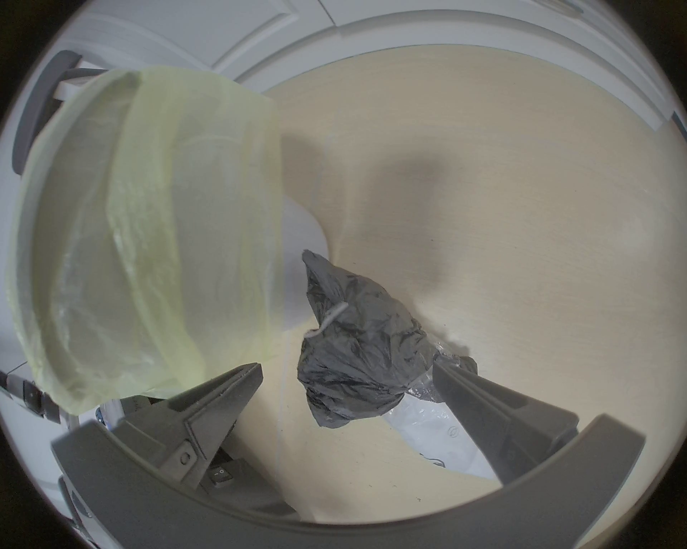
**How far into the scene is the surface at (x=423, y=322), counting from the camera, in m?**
0.18 m.

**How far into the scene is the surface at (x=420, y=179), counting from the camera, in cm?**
19 cm.

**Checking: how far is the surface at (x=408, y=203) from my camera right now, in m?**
0.19 m.

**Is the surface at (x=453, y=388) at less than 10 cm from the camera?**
Yes.

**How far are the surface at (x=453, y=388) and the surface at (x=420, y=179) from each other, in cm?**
20 cm.

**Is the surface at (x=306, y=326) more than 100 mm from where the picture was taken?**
Yes.

